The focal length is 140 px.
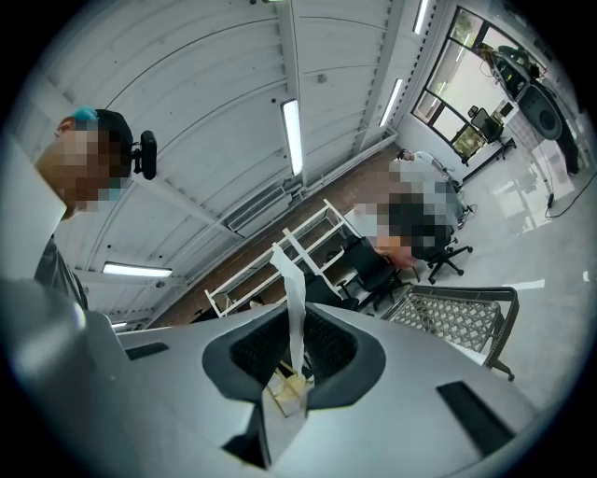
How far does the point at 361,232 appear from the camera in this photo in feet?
8.32

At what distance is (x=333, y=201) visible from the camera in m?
3.45

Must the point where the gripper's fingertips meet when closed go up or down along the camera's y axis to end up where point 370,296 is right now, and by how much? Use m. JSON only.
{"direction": "down", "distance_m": 0.997}

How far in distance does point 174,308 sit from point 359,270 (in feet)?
16.06

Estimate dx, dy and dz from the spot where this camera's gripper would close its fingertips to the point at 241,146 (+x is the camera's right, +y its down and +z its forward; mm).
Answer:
(-783, -1288, 1541)

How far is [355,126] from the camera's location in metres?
2.70

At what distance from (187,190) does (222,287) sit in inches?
71.31

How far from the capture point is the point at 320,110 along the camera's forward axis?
1863mm

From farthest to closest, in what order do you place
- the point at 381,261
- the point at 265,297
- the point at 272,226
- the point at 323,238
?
the point at 272,226 → the point at 265,297 → the point at 323,238 → the point at 381,261

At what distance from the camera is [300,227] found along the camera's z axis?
103.83 inches

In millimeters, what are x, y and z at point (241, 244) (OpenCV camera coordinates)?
(-1383, 165, 3216)

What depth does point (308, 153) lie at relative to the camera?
2648 mm

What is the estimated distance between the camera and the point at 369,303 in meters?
2.16

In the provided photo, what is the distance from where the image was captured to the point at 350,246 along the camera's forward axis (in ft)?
7.86

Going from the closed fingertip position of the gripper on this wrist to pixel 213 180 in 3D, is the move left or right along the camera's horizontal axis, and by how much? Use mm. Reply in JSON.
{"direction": "left", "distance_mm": 1247}

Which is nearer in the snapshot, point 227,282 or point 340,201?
point 227,282

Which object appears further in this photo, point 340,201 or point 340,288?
point 340,201

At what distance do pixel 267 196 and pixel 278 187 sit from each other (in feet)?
0.96

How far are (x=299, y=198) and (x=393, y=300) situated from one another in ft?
8.96

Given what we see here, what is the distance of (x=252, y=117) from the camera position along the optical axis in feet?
4.57

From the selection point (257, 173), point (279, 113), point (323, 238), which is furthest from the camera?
point (323, 238)

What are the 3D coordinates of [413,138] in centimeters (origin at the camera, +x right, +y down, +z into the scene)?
(362.3, -312.7, 320.7)

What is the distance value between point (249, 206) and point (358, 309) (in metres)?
2.75

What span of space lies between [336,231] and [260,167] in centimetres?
206.0

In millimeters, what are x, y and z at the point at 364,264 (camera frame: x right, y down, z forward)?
(1052, 447, 2159)

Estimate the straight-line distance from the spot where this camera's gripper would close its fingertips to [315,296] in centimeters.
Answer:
226.6

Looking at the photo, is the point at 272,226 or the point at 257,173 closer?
the point at 257,173
